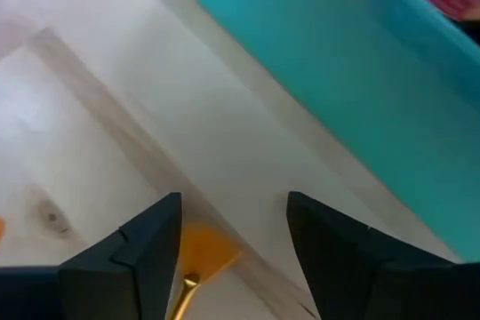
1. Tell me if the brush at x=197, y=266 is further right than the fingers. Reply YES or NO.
NO
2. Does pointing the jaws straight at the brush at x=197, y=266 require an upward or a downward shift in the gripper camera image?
In the picture, down.
